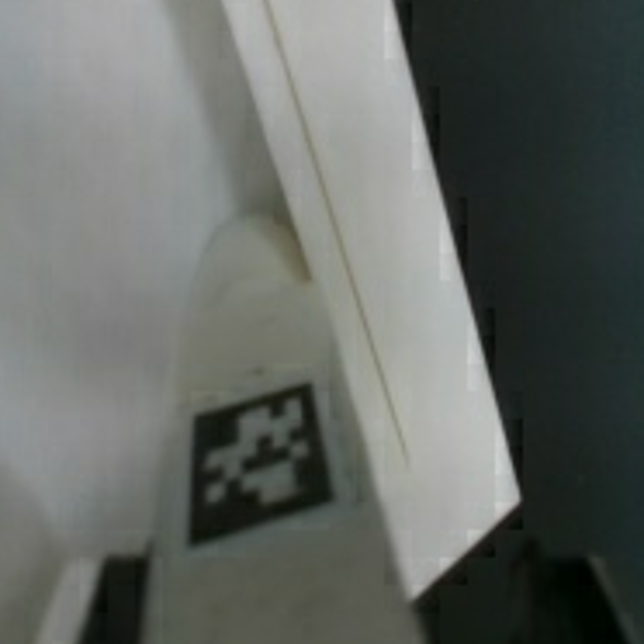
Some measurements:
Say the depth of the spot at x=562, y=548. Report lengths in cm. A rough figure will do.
17 centimetres
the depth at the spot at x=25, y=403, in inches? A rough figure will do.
6 inches
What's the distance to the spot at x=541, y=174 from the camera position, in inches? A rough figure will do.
6 inches
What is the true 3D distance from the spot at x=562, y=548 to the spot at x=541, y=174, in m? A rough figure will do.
0.07 metres
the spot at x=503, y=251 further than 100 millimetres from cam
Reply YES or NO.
YES
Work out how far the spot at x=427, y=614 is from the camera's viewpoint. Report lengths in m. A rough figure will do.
0.17 metres
